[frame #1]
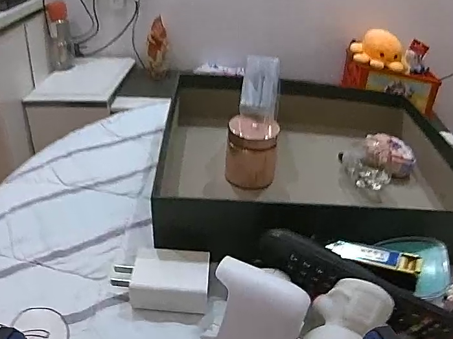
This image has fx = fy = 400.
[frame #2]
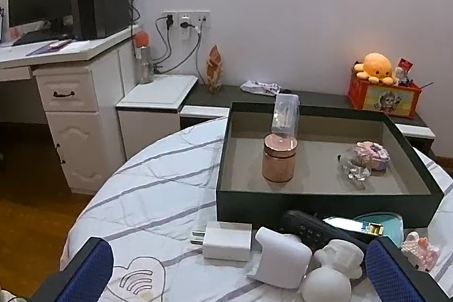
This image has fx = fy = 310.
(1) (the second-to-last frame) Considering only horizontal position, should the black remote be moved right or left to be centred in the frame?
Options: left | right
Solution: left
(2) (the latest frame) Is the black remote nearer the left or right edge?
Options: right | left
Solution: right
